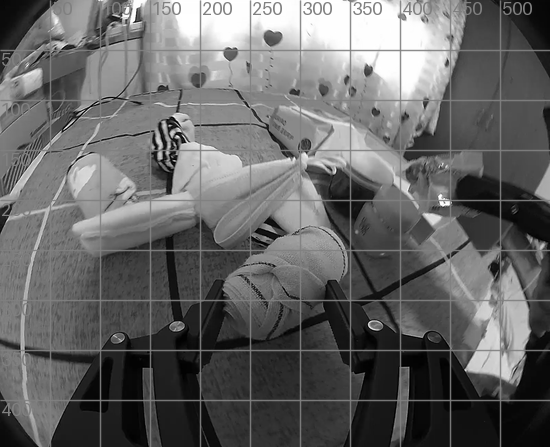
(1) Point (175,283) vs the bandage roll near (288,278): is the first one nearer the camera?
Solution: No.
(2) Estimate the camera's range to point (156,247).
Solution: 153 mm.
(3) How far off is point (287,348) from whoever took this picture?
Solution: 127 mm.
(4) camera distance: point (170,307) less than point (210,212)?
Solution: Yes.
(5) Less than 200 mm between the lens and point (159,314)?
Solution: Yes.
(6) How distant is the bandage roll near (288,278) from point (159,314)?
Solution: 92 mm.
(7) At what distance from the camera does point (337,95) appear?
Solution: 684 mm.
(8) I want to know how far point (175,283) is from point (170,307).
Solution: 19 mm.
